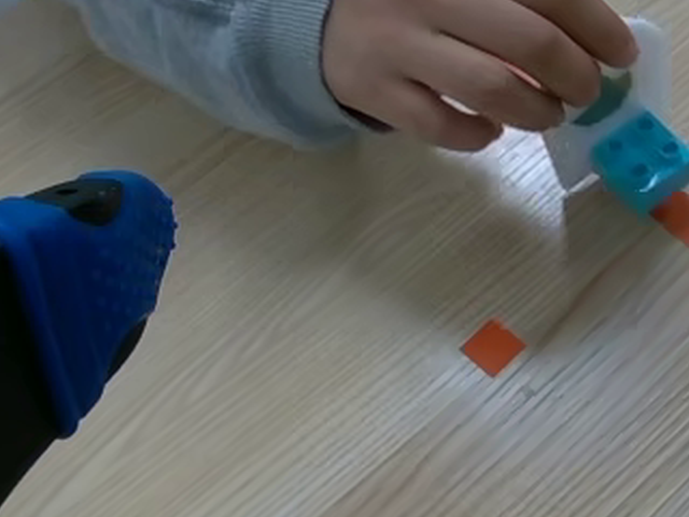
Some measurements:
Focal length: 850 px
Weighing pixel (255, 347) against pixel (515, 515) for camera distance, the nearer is pixel (515, 515).
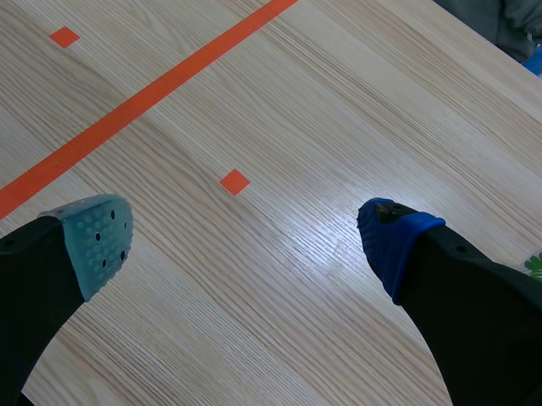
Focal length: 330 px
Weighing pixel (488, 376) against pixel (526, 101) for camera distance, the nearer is pixel (488, 376).
